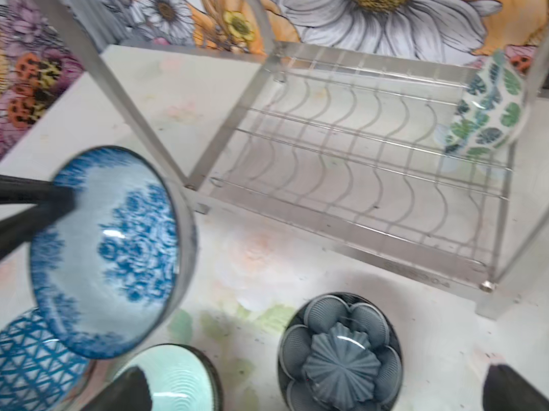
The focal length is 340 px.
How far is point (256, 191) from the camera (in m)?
0.492
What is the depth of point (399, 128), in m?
0.510
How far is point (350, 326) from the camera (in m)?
0.358
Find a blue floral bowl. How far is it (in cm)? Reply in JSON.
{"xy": [113, 259], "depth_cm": 24.8}
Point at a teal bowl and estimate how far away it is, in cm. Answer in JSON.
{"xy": [181, 376], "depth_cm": 33.5}
